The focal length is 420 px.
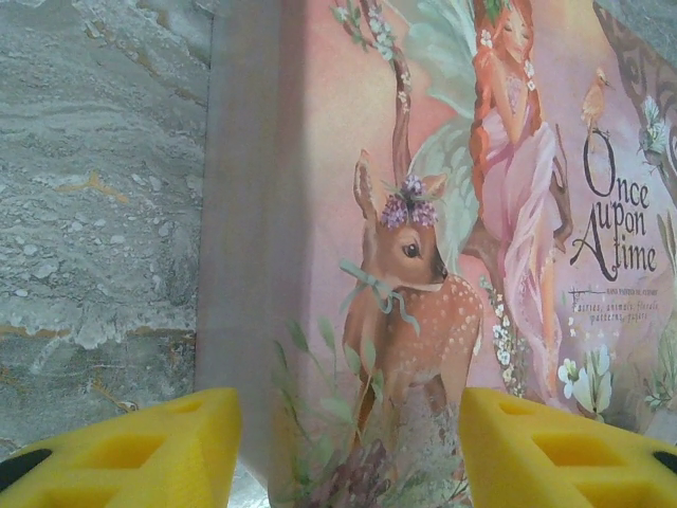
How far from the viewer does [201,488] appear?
0.235ft

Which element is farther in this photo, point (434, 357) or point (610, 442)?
point (434, 357)

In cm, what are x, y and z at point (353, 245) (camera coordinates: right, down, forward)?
(0.2, -0.2, 9.0)

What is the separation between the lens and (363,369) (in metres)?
0.090

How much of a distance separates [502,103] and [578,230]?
0.057 metres

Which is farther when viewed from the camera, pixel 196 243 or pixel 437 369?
pixel 196 243

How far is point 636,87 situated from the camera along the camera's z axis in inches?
7.09

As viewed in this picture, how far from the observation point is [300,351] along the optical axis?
0.085 m

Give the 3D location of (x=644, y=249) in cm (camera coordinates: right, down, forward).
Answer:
(13.0, -0.2, 17.7)

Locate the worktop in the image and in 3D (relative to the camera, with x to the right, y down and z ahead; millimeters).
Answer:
(95, 212), at (-84, -14, 139)

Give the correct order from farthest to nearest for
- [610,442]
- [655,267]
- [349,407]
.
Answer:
[655,267] > [349,407] > [610,442]

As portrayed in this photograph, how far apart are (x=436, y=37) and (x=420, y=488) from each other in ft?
0.378

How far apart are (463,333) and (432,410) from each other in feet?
0.071

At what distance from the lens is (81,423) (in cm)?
13.2

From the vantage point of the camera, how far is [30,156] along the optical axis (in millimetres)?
130

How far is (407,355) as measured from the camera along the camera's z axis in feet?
0.320

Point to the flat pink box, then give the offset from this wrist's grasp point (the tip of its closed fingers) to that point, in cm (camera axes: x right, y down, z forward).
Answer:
(444,212), offset (2.5, -4.6, 1.5)

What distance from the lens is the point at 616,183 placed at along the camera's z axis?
167mm

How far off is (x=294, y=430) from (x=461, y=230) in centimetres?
6.6
